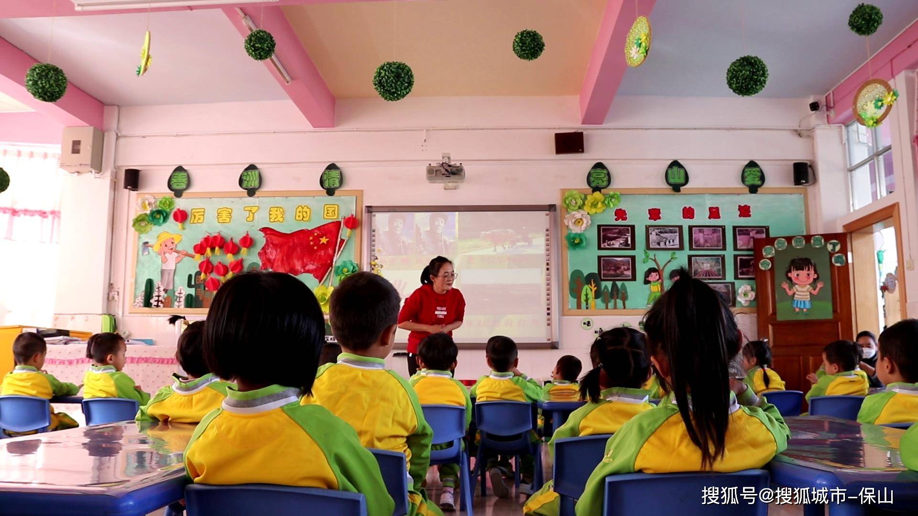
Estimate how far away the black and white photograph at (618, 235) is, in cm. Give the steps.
Opposite edges: (596, 237), (635, 237)
Physical size ≈ 37.4 cm
Apparent size = 635 - 596 = 39 px
Focal length ≈ 660 px
Distance = focal length * physical size / apparent size = 660 * 37.4 / 39 = 632.9 cm
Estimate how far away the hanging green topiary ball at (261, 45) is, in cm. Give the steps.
Opposite edges: (259, 28), (259, 61)
Physical size ≈ 19.1 cm
Apparent size = 61 - 28 = 33 px
Distance = focal length * physical size / apparent size = 660 * 19.1 / 33 = 382.0 cm
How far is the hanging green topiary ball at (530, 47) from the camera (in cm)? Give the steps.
Opposite edges: (511, 45), (545, 45)
Physical size ≈ 19.9 cm
Apparent size = 545 - 511 = 34 px
Distance = focal length * physical size / apparent size = 660 * 19.9 / 34 = 386.3 cm
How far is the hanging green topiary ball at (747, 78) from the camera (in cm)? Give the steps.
Opposite edges: (725, 75), (768, 75)
Physical size ≈ 25.5 cm
Apparent size = 768 - 725 = 43 px
Distance = focal length * physical size / apparent size = 660 * 25.5 / 43 = 391.4 cm
